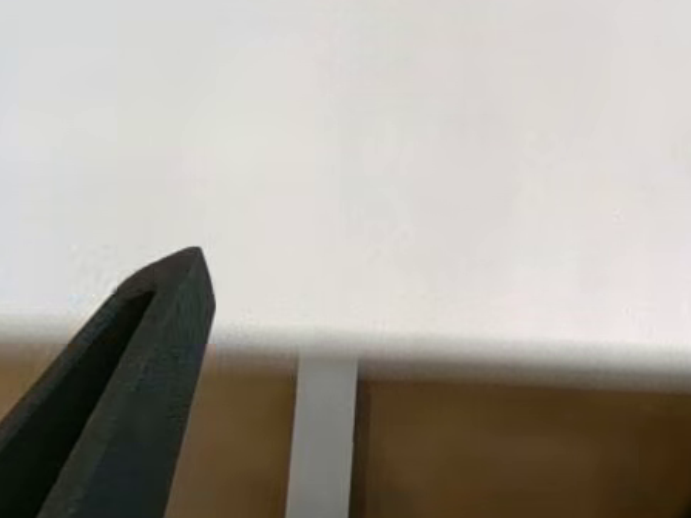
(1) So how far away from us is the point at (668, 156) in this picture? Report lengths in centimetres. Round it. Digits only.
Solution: 35
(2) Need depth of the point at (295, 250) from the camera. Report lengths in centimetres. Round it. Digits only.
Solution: 34
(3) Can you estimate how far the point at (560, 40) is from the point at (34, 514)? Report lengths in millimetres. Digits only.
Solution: 324
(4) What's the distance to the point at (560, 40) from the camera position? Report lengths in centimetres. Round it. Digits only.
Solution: 38
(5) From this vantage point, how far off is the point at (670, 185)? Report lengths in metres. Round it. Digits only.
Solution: 0.34
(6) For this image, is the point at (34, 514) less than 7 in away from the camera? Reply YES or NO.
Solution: YES.
